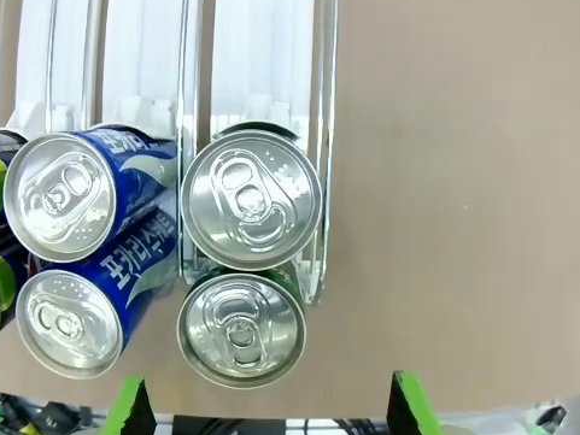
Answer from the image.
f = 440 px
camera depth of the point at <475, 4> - 27.7 centimetres
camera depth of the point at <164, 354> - 32.1 centimetres
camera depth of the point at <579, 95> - 29.3 centimetres
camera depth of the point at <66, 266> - 16.3 centimetres
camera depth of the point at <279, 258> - 16.1 centimetres
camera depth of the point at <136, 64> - 27.0 centimetres
